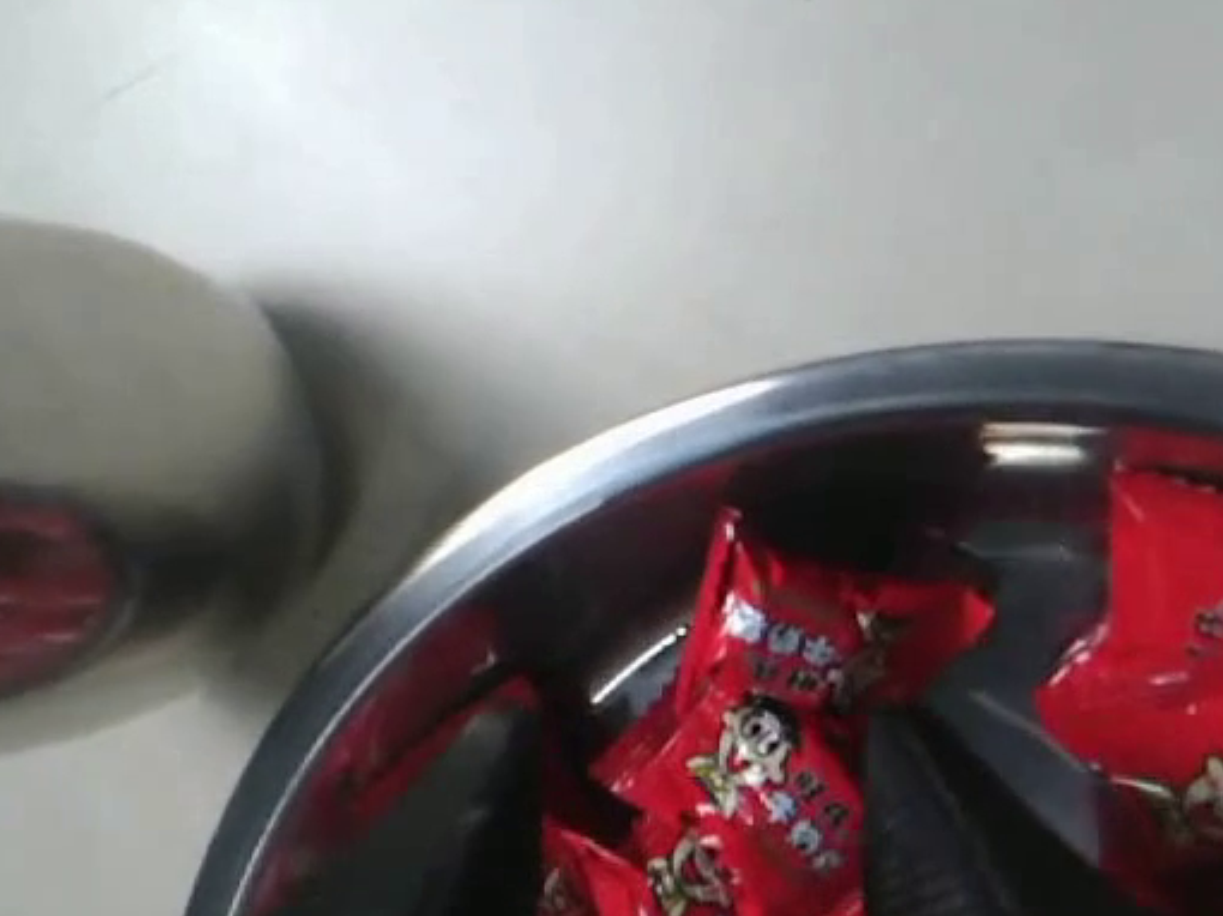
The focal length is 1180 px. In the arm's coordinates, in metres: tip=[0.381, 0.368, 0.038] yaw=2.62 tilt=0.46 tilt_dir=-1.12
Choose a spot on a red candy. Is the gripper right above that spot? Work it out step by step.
Red candy: pixel (754, 816)
Where the gripper would land: (802, 698)
Offset right in the image ≈ -0.006 m
Offset up in the image ≈ -0.017 m
Image right, in the arm's axes = (cos(yaw), sin(yaw)) = (cos(2.62), sin(2.62)) = (-0.867, 0.498)
Image up, in the arm's axes = (-sin(yaw), cos(yaw)) = (-0.498, -0.867)
Move = offset right * image right + offset up * image up = -0.006 * (-0.867, 0.498) + (-0.017) * (-0.498, -0.867) = (0.014, 0.012) m
New position = tip + move = (0.381, 0.368) + (0.014, 0.012) = (0.395, 0.380) m
Length of the move = sqrt(0.014^2 + 0.012^2) = 0.018 m
Lined up (within 0.02 m)? 0.018 < 0.02, so yes
